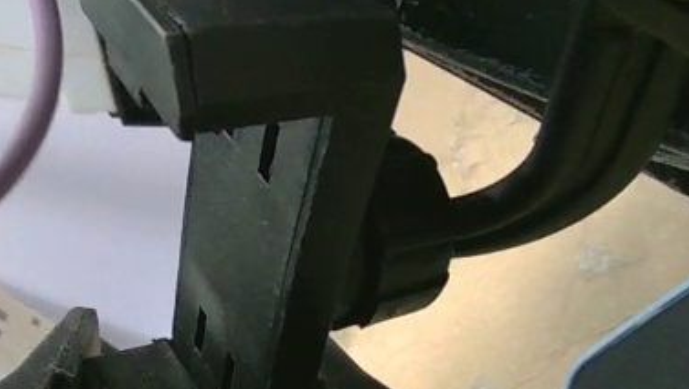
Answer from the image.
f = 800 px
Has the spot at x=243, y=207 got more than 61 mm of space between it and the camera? yes
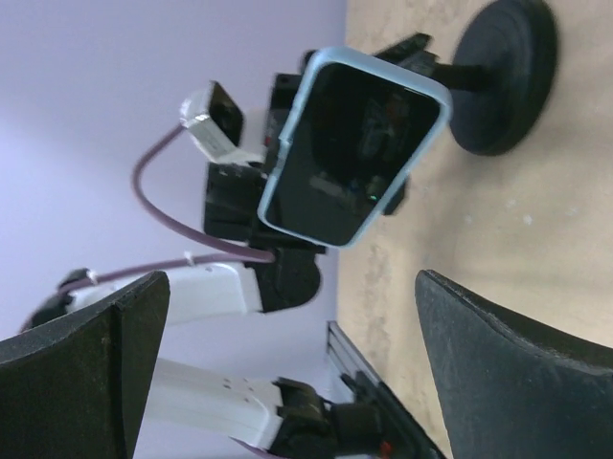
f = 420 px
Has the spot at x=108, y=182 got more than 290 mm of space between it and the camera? yes
